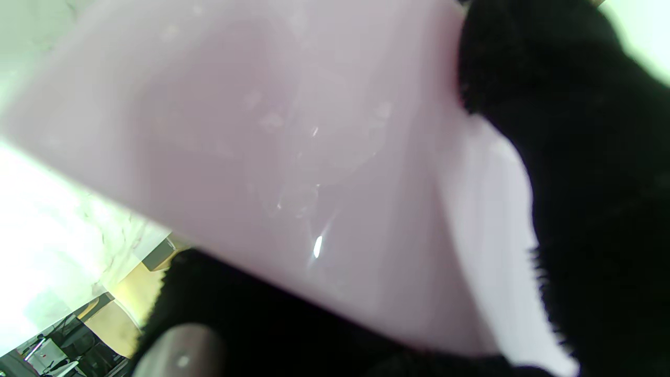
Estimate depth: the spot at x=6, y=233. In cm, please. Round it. 21
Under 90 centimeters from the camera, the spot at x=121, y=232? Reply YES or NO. YES.
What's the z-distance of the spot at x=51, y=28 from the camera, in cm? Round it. 12
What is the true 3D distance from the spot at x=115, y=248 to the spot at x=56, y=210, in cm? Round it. 22
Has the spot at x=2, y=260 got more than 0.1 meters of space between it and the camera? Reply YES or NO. YES.
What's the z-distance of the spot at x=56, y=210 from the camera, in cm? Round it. 24
